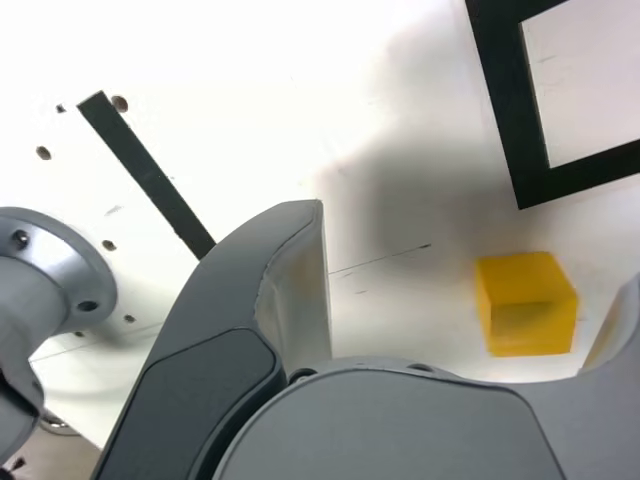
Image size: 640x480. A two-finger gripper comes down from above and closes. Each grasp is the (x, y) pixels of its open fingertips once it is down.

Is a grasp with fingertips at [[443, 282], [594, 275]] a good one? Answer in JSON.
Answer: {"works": true}

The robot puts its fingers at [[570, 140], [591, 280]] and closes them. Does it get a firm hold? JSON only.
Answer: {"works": false, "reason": "slips"}

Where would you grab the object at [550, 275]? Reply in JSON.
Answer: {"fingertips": [[457, 295], [576, 287]]}

